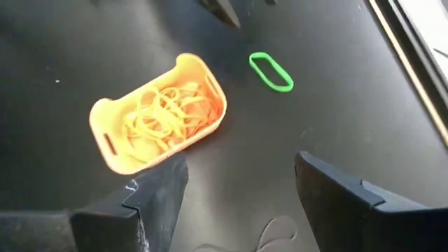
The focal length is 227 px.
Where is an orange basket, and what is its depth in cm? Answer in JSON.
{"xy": [162, 115], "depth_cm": 31.3}
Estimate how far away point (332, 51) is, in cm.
34.3
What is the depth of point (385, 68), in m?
0.332
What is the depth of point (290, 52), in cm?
34.7
